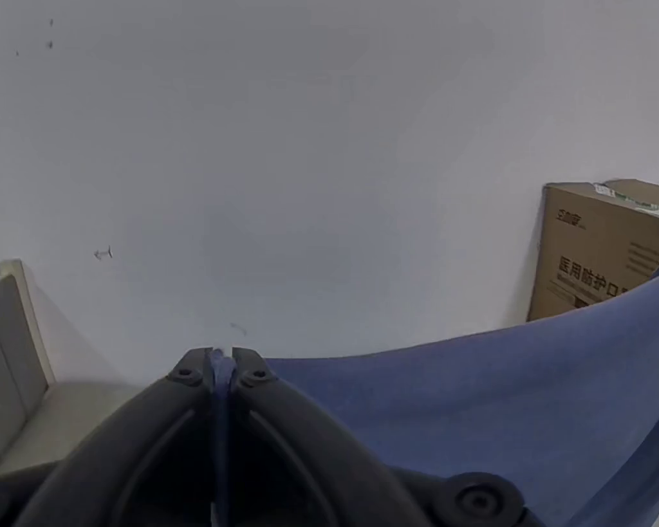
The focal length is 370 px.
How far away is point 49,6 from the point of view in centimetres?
53.8

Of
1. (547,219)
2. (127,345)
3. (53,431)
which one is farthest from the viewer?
(547,219)

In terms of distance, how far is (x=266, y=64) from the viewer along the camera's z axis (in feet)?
2.39

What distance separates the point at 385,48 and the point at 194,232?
0.64 m

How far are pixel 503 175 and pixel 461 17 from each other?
43.4 cm

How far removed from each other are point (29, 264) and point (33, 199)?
188 millimetres

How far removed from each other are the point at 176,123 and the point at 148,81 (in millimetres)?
121

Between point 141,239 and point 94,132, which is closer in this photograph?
point 94,132

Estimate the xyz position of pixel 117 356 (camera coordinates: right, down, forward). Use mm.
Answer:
(-574, 287, 899)

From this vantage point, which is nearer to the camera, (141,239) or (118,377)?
(141,239)

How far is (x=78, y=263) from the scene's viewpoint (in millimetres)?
786

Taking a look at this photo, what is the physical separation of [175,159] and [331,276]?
482mm

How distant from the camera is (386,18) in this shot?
748 millimetres

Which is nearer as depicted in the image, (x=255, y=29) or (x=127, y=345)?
(x=255, y=29)

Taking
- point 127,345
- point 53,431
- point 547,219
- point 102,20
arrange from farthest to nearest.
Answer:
point 547,219, point 127,345, point 53,431, point 102,20

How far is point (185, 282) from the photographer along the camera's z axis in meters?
0.86

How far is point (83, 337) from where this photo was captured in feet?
2.82

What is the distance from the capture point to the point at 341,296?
96.9 centimetres

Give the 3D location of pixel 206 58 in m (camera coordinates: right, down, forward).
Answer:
(-0.258, -0.455, 0.692)

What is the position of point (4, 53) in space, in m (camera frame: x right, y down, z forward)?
(-0.789, -0.510, 0.543)

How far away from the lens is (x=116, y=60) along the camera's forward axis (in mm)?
639

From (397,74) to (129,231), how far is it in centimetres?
75.9

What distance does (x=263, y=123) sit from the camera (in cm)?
77.5
